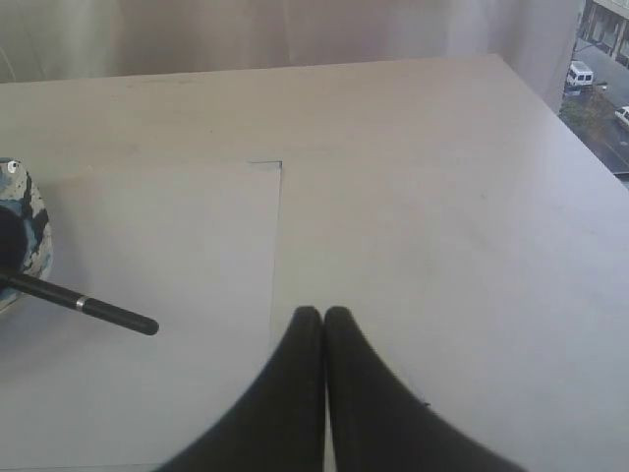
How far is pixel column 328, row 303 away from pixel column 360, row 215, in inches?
Roughly 4.0 inches.
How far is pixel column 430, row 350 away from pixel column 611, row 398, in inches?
Roughly 3.9 inches.
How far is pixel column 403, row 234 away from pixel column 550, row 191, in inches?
Roughly 5.7 inches.
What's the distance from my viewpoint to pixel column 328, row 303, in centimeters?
Around 33.6 centimeters.
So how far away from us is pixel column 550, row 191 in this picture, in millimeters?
About 428 millimeters from the camera.
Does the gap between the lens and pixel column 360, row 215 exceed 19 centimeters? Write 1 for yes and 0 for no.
1
